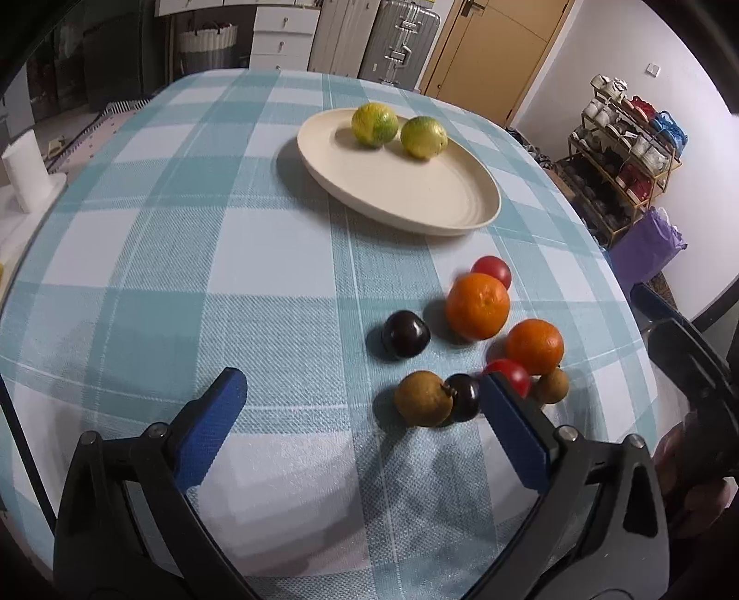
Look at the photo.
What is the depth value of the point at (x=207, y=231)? About 16.7 cm
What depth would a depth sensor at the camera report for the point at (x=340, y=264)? About 18.1 cm
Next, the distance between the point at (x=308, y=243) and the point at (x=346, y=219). About 3.8 cm
